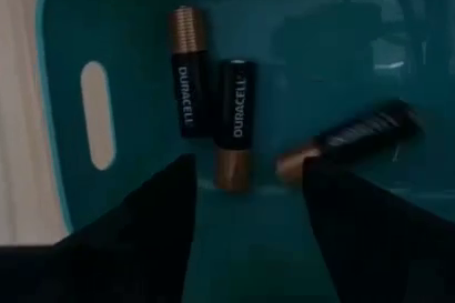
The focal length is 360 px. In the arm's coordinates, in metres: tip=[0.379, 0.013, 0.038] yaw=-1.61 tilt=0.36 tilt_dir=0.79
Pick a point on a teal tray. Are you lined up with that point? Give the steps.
Teal tray: pixel (303, 49)
Going straight down, the gripper lands at: (262, 149)
Gap right in the image ≈ 0.015 m
Gap up in the image ≈ 0.038 m
Image right, in the arm's axes = (cos(yaw), sin(yaw)) = (cos(-1.61), sin(-1.61)) = (-0.039, -0.999)
Image up, in the arm's axes = (-sin(yaw), cos(yaw)) = (0.999, -0.039)
Move = gap right * image right + gap up * image up = 0.015 * (-0.039, -0.999) + 0.038 * (0.999, -0.039) = (0.037, -0.016) m
Goal = tip + move = (0.379, 0.013) + (0.037, -0.016) = (0.416, -0.003) m
Distance to move = sqrt(0.037^2 + (-0.016)^2) = 0.040 m
Lined up (within 0.02 m)? 0.040 >= 0.02, so no
